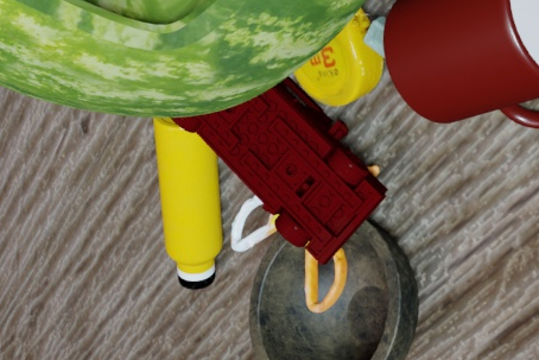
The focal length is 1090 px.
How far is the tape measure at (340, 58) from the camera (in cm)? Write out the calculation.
Edges: (302, 88), (370, 22)
Actual size ≈ 5.7 cm
Apparent size = √((370 − 302)² + (88 − 22)²) = 95 px
Distance = focal length × actual size / apparent size = 1090 × 5.7 / 95 = 65.4 cm
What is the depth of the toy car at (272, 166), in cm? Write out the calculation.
Edges: (187, 116), (324, 262)
Actual size ≈ 12.5 cm
Apparent size = √((324 − 187)² + (262 − 116)²) = 200 px
Distance = focal length × actual size / apparent size = 1090 × 12.5 / 200 = 68.1 cm
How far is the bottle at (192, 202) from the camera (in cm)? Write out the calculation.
Edges: (176, 123), (192, 288)
Actual size ≈ 12.1 cm
Apparent size = √((192 − 176)² + (288 − 123)²) = 166 px
Distance = focal length × actual size / apparent size = 1090 × 12.1 / 166 = 79.5 cm
